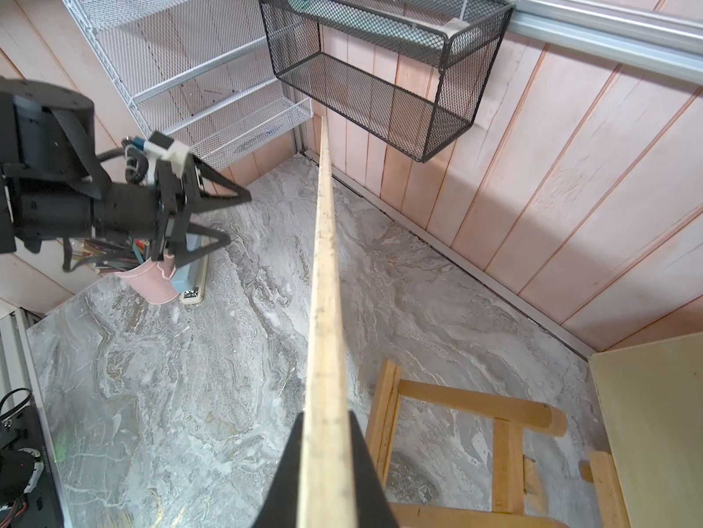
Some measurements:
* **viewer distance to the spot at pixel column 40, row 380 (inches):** 19.0
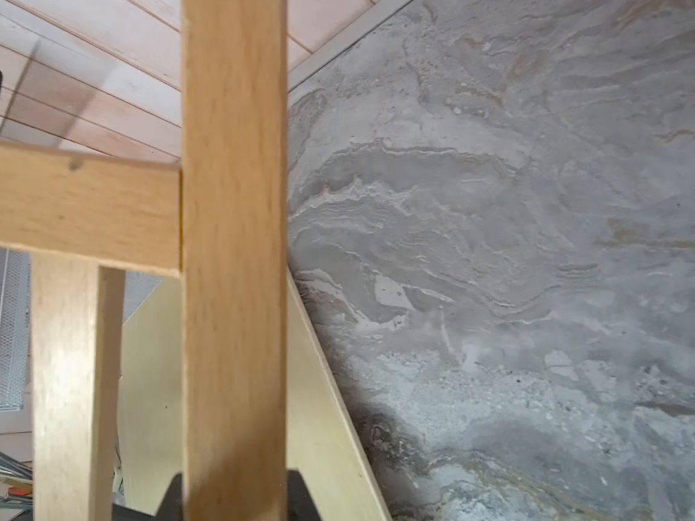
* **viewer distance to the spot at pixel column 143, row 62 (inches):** 16.6
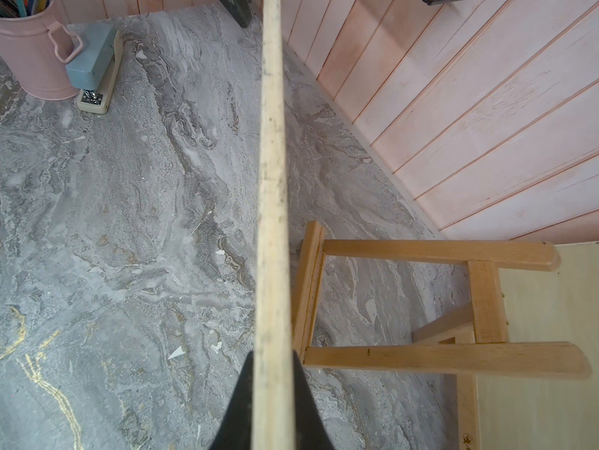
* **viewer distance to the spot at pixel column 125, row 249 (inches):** 12.5
